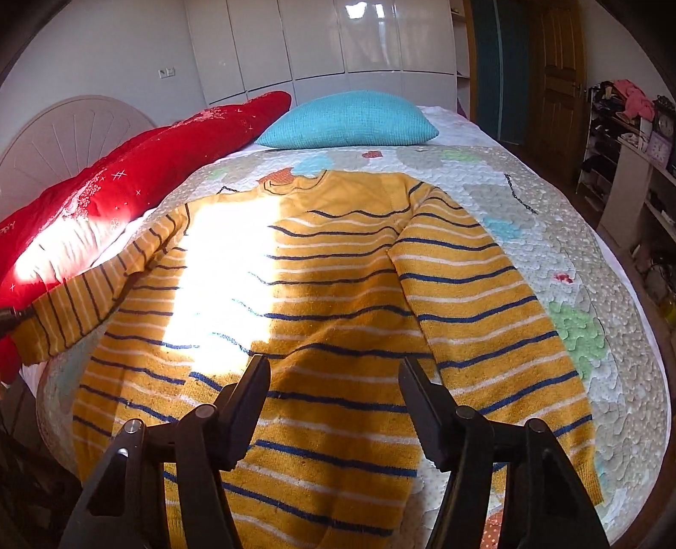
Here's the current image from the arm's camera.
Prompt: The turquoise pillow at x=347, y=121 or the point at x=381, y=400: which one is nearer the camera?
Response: The point at x=381, y=400 is closer to the camera.

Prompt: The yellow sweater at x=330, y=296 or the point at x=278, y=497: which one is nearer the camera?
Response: The point at x=278, y=497 is closer to the camera.

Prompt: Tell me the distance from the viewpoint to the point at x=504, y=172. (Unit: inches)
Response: That's 15.4 inches.

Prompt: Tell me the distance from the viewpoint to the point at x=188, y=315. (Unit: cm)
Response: Close to 24.7 centimetres.

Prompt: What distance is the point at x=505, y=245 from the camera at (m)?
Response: Its depth is about 0.270 metres.

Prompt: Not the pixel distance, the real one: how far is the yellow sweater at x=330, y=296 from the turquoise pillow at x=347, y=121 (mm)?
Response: Close to 480 millimetres.

